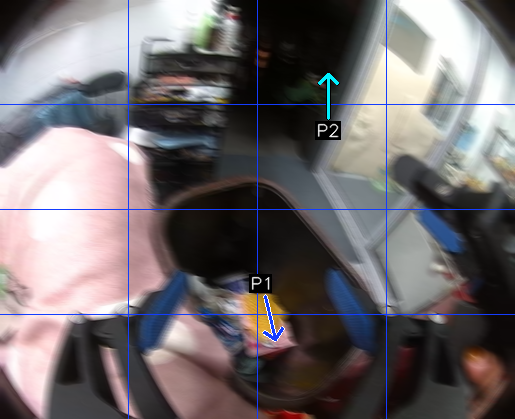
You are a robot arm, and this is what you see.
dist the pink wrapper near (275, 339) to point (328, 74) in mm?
2727
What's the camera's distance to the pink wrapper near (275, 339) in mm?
342
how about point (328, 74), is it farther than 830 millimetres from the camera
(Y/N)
Y
